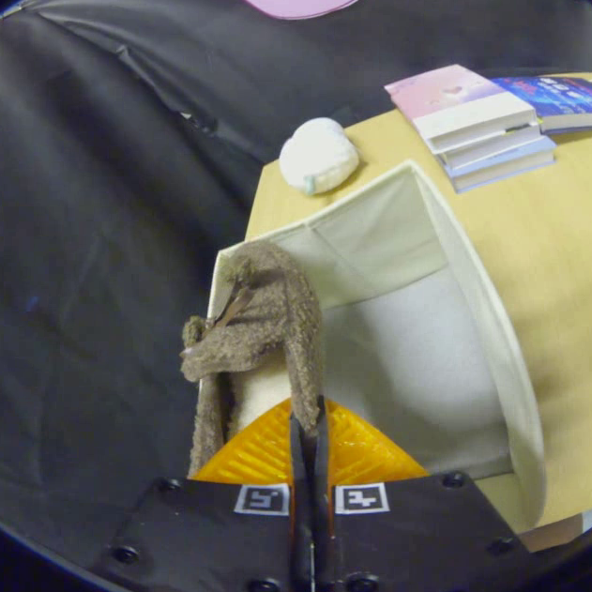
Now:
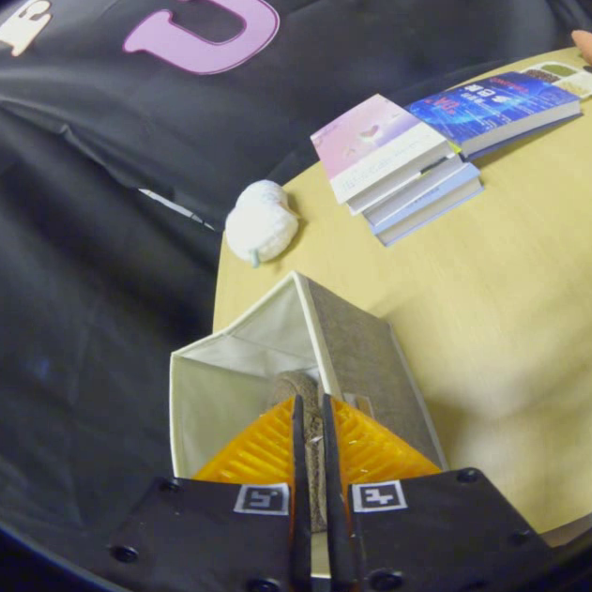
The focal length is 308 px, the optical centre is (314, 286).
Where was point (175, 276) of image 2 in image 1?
[203, 202]
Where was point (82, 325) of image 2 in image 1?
[94, 237]
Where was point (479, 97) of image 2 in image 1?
[555, 88]
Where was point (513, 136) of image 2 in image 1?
[584, 126]
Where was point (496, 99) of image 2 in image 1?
[570, 94]
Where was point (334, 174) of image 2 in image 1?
[417, 115]
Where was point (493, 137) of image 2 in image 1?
[568, 121]
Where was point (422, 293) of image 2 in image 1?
[491, 243]
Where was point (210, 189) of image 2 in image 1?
[257, 124]
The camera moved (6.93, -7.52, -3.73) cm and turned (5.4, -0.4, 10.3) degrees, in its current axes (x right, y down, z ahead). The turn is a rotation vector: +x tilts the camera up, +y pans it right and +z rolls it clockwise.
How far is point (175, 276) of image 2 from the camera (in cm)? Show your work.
In image 1: (203, 202)
Lens distortion: too large to triangulate
Depth by eye: about 72.6 cm
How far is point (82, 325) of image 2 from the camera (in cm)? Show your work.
In image 1: (94, 237)
Lens distortion: too large to triangulate
Depth by eye: about 47.8 cm
